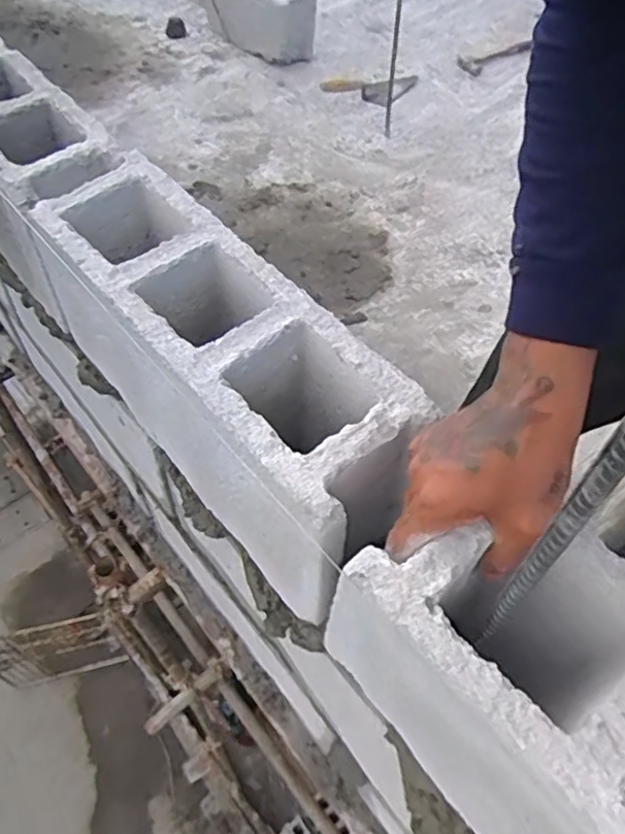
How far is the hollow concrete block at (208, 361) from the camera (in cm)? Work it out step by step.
Endpoints: (98, 179), (384, 536)
Physical size ≈ 38.1 cm
Size in pixels = √((384 − 98)² + (536 − 179)²) = 457 px
Focal length ≈ 650 px
Depth = focal length × physical size ÷ size in pixels = 650 × 38.1 ÷ 457 = 54.2 cm
